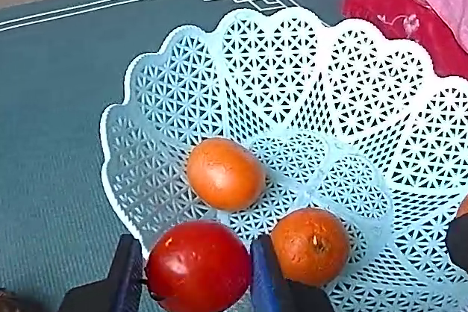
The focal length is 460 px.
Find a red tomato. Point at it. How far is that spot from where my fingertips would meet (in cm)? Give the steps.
Where the fingertips would meet: pixel (190, 255), depth ≈ 13.1 cm
Red tomato: pixel (199, 269), depth ≈ 11.1 cm
Forward = object depth − fingertip depth = 11.1 − 13.1 = -2.0 cm
Right of the fingertips ≈ 0.2 cm
Down from the fingertips ≈ -0.1 cm
Total distance = √(forward² + right² + down²) = √((-2.0)² + 0.2² + (-0.1)²) = 2.0 cm
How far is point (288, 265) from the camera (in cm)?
19.8
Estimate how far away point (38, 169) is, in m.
0.269
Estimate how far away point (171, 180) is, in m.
0.243
